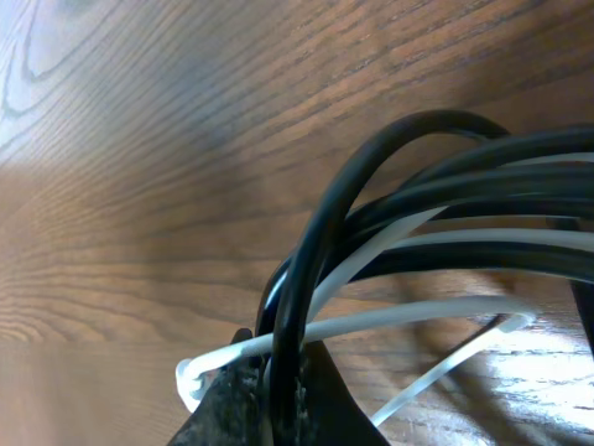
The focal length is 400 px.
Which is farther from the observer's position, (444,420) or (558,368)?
(444,420)

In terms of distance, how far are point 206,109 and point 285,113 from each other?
0.050 m

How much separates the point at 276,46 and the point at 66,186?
0.239 metres

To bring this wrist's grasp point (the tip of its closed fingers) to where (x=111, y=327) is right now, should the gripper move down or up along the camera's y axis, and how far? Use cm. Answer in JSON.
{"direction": "down", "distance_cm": 4.1}

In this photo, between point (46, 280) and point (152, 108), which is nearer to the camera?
point (152, 108)

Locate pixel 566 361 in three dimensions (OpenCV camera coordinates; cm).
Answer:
(6.6, 3.4, 10.5)

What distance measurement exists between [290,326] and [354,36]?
0.102 meters

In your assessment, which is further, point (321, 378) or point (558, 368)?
point (558, 368)

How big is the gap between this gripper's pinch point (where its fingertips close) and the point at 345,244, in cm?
3.9

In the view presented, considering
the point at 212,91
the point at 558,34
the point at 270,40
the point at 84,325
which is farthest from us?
the point at 84,325

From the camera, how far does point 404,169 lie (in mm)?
128

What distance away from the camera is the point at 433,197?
0.241 feet

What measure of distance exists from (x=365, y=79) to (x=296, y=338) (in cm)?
9.3

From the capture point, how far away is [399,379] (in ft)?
0.443

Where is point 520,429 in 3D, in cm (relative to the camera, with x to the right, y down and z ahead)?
(6.0, 5.6, 11.3)

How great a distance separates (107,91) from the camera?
0.248 metres

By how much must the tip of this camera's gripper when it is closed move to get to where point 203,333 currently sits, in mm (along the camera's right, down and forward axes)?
(-41, 23, 110)

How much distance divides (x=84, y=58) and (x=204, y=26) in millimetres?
137

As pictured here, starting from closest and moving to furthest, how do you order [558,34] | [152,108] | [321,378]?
1. [321,378]
2. [558,34]
3. [152,108]

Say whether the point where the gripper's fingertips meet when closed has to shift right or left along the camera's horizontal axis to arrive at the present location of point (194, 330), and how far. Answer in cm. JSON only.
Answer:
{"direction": "left", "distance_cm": 4.6}

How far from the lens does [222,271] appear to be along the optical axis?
18.9 centimetres

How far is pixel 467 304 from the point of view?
0.360 feet

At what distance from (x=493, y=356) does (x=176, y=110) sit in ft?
0.563

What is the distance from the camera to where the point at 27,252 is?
0.400 meters

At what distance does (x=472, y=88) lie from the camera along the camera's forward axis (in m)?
0.112

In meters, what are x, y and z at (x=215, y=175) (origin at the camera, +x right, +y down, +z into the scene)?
(-0.038, -0.022, 0.185)

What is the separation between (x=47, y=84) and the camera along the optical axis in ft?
1.033
